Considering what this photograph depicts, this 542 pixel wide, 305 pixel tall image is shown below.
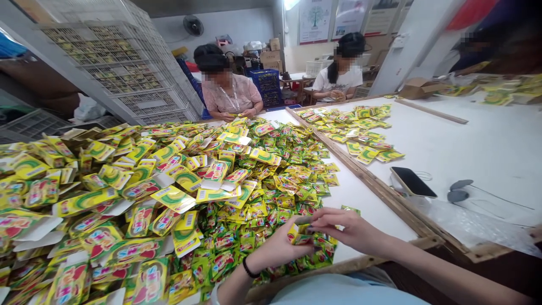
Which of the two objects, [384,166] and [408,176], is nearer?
[408,176]

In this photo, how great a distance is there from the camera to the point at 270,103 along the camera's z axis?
119.50 inches

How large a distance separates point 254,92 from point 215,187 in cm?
102.0

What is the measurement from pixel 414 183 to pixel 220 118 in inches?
44.06

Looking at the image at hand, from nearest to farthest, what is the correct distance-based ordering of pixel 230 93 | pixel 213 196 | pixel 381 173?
pixel 213 196 → pixel 381 173 → pixel 230 93

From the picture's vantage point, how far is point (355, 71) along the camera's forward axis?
115.1cm

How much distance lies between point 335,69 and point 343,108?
483 mm

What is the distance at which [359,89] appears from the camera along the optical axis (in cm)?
289.6

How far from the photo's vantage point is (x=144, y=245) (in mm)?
336

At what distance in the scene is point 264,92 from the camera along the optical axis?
2.804 meters

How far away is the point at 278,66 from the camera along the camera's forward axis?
3.762 meters

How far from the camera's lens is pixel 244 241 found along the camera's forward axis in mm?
366

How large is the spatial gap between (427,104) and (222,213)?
5.333ft

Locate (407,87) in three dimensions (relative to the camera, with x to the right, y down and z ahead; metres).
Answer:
(1.143, -0.733, 1.140)

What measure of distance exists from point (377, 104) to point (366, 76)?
3783 mm

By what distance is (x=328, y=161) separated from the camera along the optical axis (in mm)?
624

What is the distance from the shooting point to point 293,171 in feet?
1.688

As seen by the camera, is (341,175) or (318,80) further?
(318,80)

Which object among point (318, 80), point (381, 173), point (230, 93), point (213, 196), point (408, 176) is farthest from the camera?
point (318, 80)

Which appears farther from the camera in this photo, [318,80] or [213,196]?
[318,80]

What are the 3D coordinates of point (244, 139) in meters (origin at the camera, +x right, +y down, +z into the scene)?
(-0.119, -0.063, 0.541)

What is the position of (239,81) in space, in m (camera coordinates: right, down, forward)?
(-0.261, -0.707, 1.016)

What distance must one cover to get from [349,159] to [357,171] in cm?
8.5
